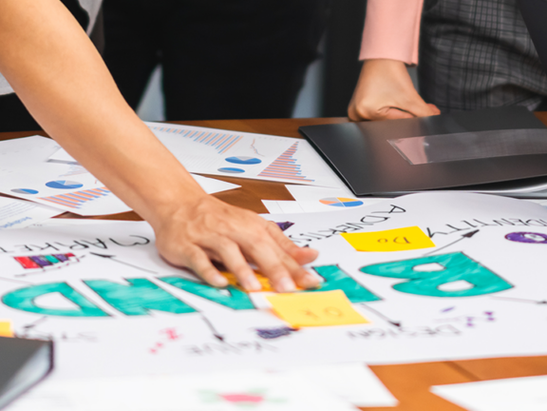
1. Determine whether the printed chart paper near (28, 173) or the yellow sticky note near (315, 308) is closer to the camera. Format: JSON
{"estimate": "yellow sticky note"}
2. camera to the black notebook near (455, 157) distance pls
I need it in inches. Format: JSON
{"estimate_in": 47.4}
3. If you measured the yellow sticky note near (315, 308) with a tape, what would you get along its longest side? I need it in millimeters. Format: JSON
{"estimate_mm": 72}
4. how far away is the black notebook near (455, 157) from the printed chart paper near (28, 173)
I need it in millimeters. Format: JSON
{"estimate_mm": 422}
